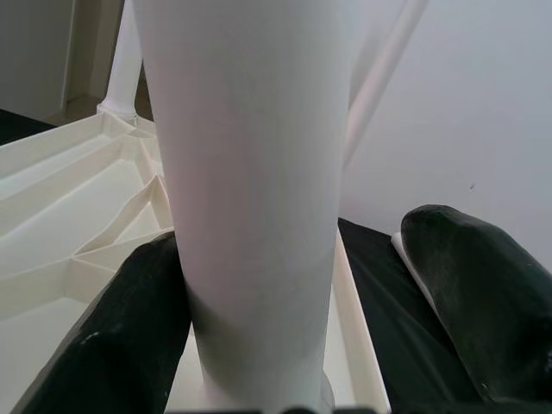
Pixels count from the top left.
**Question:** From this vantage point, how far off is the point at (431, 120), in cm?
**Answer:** 46.1 cm

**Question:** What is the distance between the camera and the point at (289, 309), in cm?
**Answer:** 7.1 cm

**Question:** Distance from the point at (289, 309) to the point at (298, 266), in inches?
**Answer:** 0.4 in

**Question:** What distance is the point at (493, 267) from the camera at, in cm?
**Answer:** 6.7 cm

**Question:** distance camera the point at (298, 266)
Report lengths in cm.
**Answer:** 6.7 cm

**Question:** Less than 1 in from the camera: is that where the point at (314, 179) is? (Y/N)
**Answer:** N

